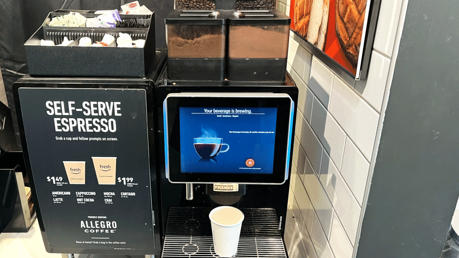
How far do you reckon the white paper cup @ (226, 229) is from the point at (383, 206) in inches? Answer: Best guess: 13.9 in.
How far do you reckon the black sign panel @ (90, 169) is from the point at (35, 74) in inches? Answer: Best guess: 10.5 in.
How far do you reckon the drip tray @ (202, 249) is from the touchscreen display @ (227, 139) in inches? Answer: Best guess: 11.2 in.
